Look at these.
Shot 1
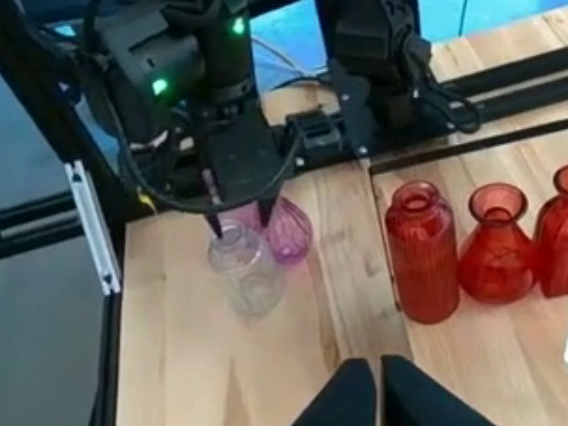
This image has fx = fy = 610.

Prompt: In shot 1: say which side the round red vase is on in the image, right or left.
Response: right

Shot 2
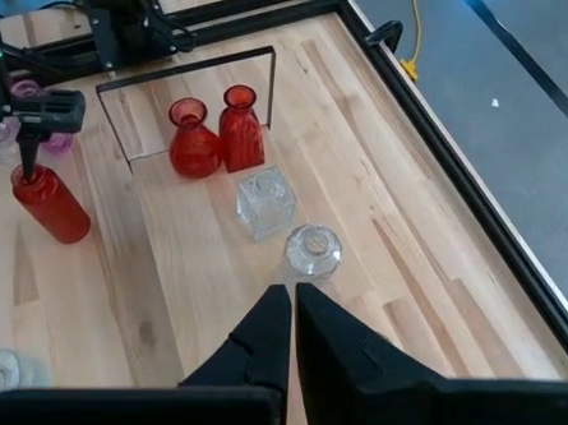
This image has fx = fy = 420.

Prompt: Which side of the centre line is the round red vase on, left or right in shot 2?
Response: left

